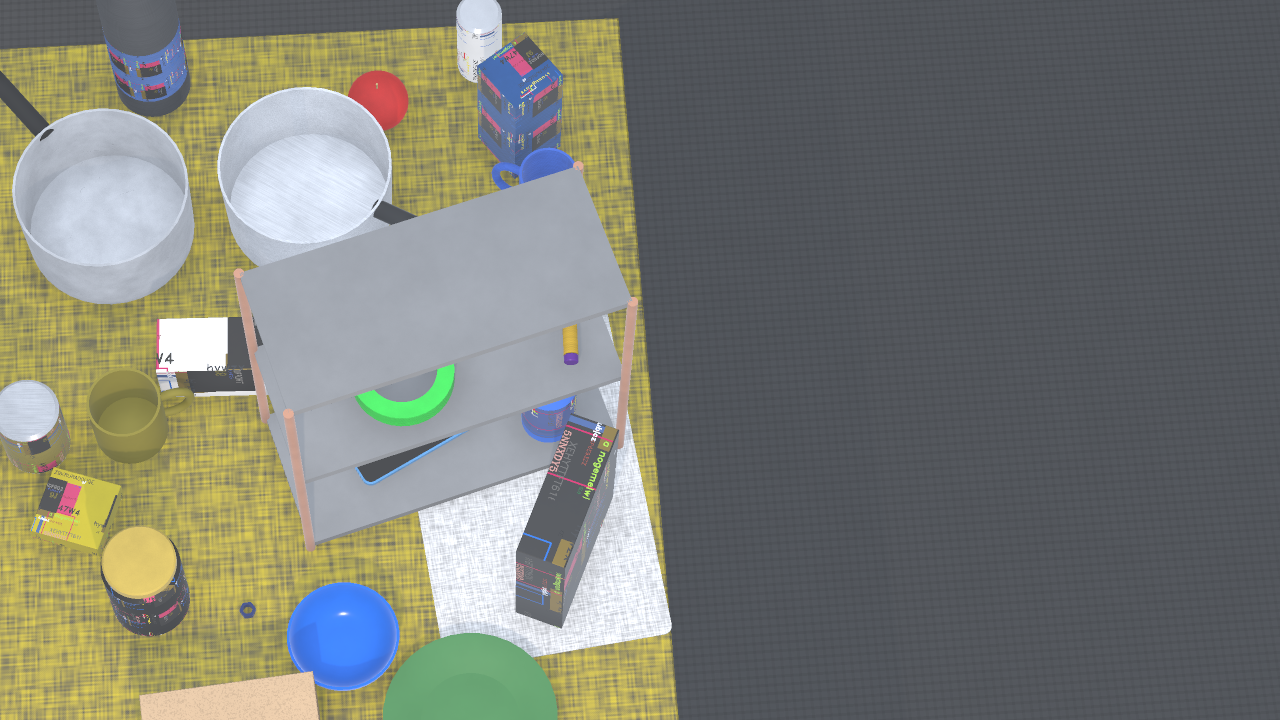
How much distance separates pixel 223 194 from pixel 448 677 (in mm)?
611

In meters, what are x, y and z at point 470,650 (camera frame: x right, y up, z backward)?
(-0.189, -0.324, -3.586)

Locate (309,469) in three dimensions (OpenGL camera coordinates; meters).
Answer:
(-0.355, -0.118, -3.448)

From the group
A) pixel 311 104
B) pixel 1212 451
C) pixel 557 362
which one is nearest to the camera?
pixel 557 362

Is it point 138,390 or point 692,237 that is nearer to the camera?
point 138,390

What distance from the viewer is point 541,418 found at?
3.619 m

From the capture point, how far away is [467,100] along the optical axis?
12.674 ft

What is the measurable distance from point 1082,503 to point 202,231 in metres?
1.428

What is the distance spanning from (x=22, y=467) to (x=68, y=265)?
235mm

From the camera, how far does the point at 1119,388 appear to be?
15.193 feet

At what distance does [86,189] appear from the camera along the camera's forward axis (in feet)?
12.447

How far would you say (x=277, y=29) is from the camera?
4.797m

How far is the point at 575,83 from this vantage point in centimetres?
387.8

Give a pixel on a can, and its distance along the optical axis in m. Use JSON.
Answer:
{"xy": [477, 34], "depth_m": 3.753}

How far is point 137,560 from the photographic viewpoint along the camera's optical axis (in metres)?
3.476

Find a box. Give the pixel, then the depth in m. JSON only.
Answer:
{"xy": [519, 101], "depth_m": 3.657}

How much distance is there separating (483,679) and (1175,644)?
129.1cm

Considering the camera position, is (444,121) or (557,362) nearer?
(557,362)

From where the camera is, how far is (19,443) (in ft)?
11.707
